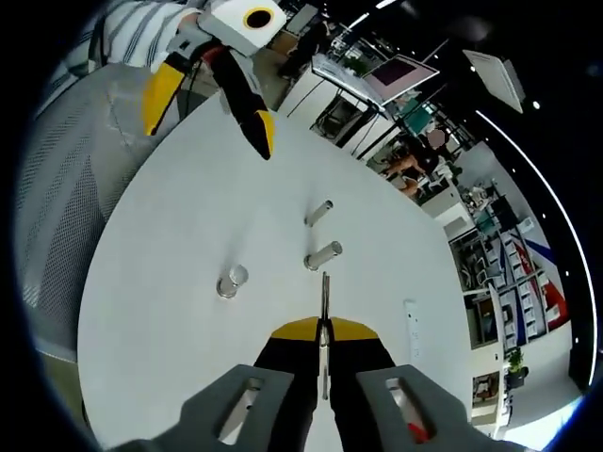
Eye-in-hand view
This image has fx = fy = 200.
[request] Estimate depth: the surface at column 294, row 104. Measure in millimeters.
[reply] 1747
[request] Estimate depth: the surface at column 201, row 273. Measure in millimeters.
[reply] 206
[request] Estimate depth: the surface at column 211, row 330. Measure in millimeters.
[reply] 182
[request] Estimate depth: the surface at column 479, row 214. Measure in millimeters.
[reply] 3317
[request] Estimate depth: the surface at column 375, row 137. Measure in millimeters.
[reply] 1830
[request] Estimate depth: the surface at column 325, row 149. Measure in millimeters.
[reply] 524
